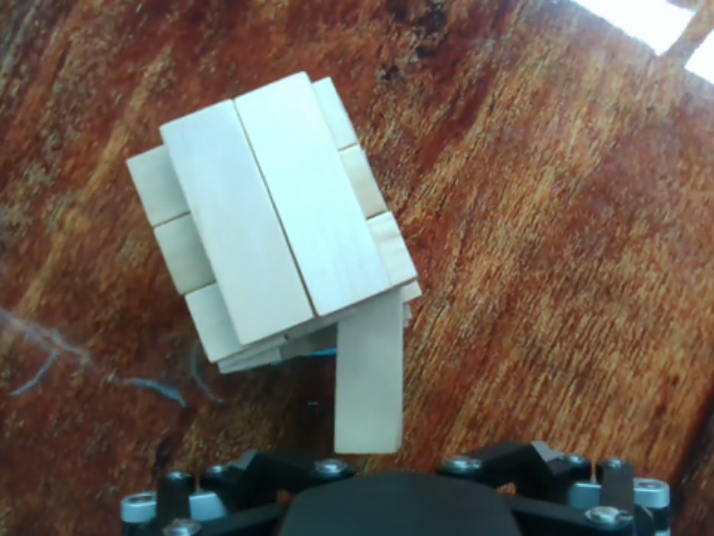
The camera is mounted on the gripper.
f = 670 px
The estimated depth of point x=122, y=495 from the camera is 31.8 cm.
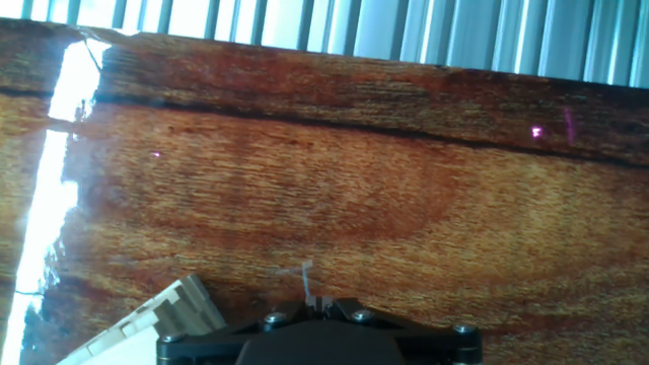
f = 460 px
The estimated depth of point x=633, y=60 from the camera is 39.2 cm.
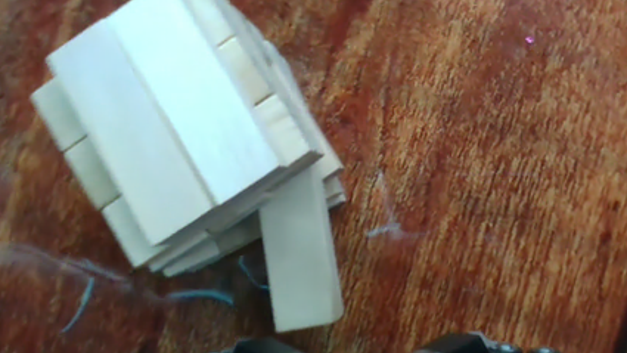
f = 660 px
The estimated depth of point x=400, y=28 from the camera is 31.6 cm.
